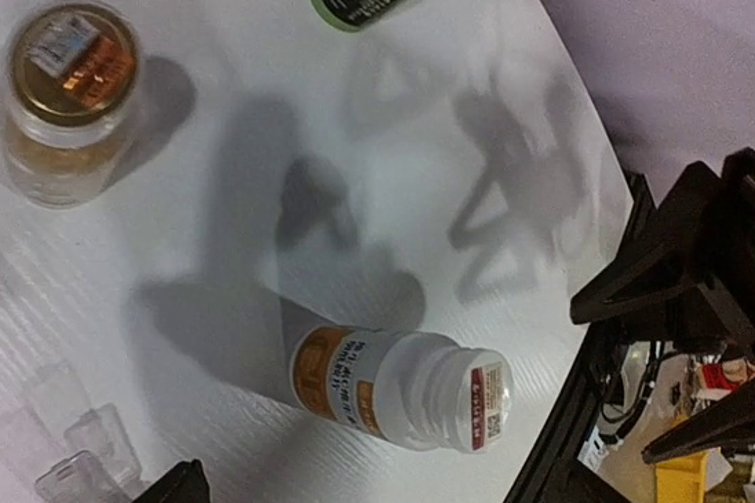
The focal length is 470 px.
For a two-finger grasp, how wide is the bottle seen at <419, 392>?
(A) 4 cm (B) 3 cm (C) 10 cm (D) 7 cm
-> A
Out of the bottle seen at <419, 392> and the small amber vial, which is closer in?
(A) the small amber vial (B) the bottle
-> A
